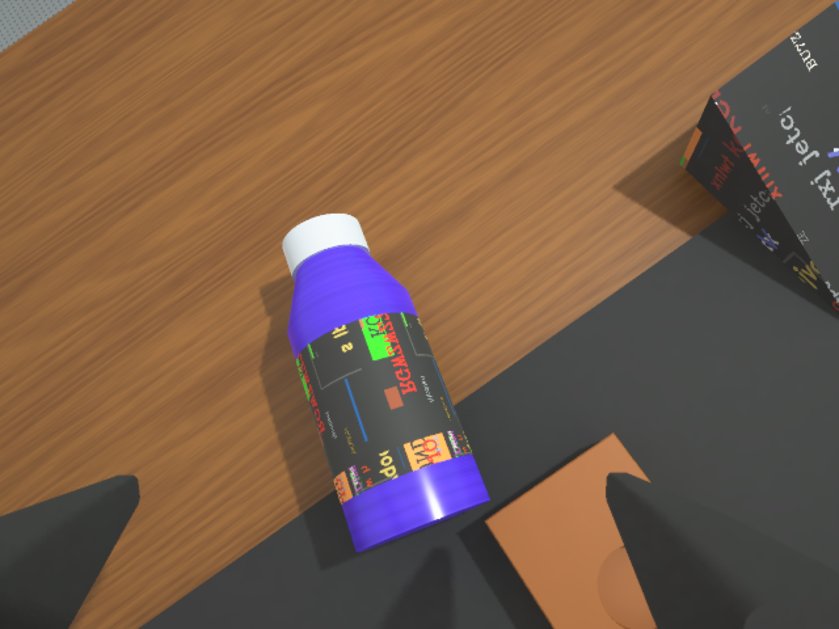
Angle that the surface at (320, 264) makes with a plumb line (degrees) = 66
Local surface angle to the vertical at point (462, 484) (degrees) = 39
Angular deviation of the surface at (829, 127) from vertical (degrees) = 63
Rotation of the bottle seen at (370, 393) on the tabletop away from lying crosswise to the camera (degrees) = 69
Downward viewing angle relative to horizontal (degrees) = 71
